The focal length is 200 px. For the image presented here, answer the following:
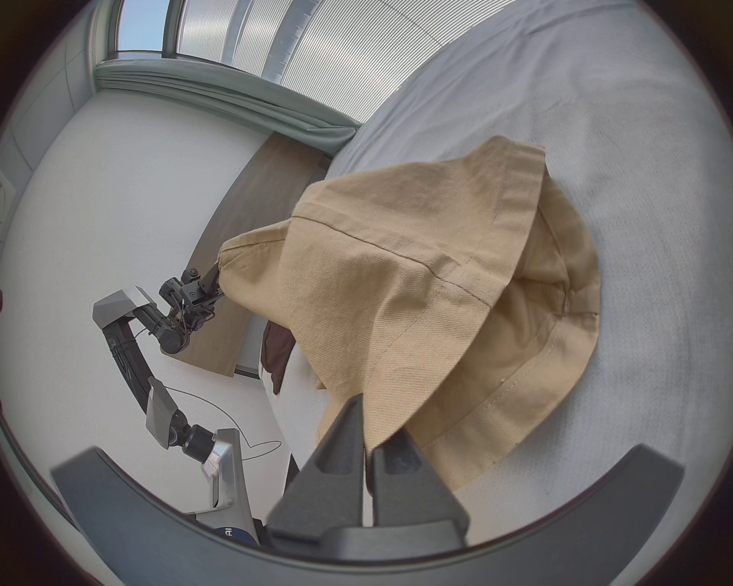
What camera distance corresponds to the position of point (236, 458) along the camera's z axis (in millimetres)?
299

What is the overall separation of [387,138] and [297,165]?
0.941m

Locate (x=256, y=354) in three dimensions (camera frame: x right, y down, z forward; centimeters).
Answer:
(-55.2, 30.7, 89.7)

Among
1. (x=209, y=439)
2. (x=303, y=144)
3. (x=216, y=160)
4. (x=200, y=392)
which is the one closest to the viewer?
(x=209, y=439)

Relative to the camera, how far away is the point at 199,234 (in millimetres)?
814

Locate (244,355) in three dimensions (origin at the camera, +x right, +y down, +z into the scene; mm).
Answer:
(-607, 310, 869)

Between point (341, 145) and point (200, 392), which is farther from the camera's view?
point (341, 145)

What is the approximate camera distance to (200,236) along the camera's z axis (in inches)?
32.08

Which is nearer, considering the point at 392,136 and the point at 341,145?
the point at 392,136

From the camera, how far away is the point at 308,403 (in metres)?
0.289

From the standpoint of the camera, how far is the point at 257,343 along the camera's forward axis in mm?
901

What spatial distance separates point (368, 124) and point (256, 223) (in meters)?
0.783

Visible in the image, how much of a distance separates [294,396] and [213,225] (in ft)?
3.215

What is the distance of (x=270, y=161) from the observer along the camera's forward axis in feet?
3.345

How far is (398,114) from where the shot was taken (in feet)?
1.475

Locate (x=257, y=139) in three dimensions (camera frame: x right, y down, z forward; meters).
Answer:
(-0.740, -1.048, 1.028)

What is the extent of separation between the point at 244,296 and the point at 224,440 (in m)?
0.392

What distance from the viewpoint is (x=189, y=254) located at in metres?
0.779

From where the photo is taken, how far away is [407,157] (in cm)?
29.6

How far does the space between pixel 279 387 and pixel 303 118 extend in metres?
1.390

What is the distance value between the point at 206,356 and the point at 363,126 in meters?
1.469

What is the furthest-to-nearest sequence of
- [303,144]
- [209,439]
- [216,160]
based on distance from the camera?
[303,144]
[216,160]
[209,439]

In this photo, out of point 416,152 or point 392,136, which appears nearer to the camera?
point 416,152
